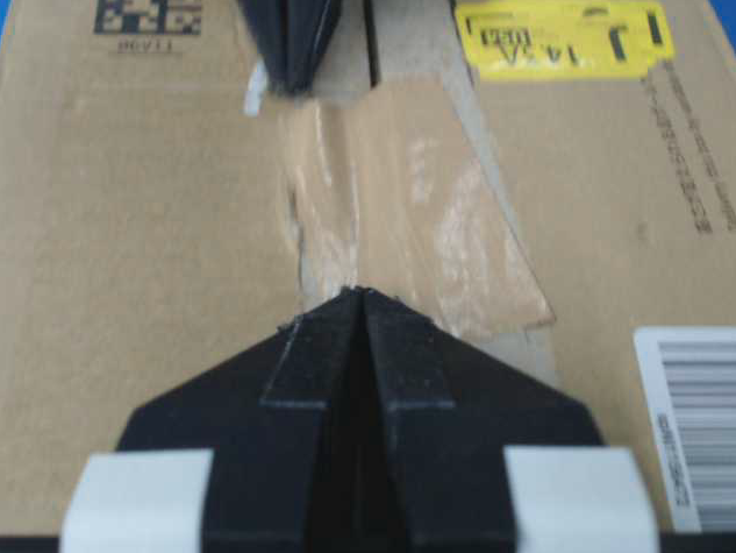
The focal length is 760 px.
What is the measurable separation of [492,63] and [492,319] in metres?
0.077

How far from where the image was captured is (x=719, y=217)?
18.9 centimetres

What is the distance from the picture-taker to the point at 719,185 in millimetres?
194

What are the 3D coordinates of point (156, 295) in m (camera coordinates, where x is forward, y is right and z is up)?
(0.170, -0.048, -0.004)

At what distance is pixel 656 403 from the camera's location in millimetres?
158

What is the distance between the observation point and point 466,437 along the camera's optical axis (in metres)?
0.089

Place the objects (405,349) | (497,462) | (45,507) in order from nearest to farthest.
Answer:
1. (497,462)
2. (405,349)
3. (45,507)

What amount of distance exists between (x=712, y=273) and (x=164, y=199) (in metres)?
0.132

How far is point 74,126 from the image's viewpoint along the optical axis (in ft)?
0.637

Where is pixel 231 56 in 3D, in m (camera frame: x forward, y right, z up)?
(0.201, -0.036, 0.058)

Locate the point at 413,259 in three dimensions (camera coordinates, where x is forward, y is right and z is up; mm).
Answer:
(171, 10, 4)

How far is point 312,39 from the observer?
0.185 meters

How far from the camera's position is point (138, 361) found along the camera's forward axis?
0.533 feet

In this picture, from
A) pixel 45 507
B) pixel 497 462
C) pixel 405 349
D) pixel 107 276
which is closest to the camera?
pixel 497 462

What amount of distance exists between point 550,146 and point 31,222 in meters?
0.130

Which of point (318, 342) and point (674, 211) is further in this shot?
point (674, 211)

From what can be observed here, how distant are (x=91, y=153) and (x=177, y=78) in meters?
0.030

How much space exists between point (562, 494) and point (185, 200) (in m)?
0.128

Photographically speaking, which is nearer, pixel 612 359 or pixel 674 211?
pixel 612 359

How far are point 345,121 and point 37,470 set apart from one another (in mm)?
106

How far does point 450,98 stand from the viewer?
0.195 metres

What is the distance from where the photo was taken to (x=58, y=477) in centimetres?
15.0

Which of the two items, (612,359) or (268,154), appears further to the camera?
(268,154)
